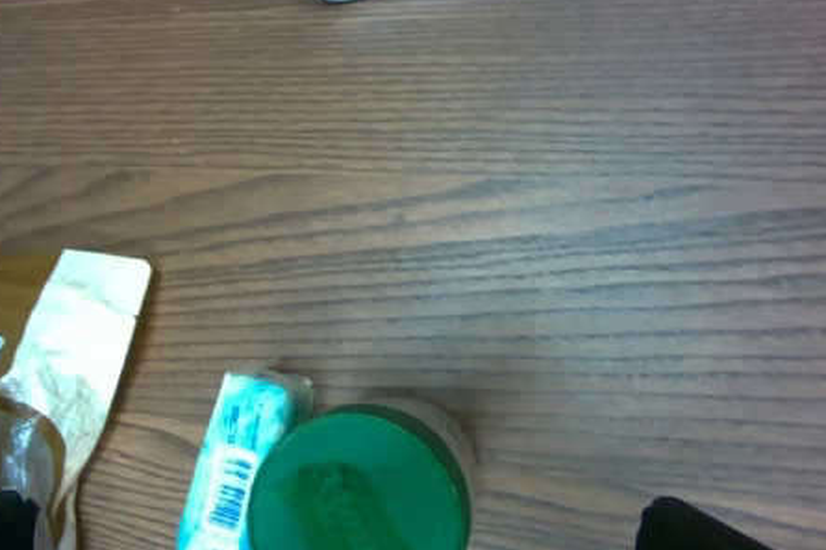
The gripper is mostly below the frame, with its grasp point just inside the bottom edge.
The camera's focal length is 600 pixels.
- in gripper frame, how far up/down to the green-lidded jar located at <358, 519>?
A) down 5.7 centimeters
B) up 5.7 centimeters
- A)
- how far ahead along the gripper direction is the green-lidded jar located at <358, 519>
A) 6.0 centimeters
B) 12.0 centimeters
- A)
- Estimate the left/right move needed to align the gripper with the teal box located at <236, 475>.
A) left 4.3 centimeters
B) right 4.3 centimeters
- A)
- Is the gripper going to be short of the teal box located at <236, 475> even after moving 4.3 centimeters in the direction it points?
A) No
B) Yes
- B)
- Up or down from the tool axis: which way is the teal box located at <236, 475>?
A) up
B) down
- B)
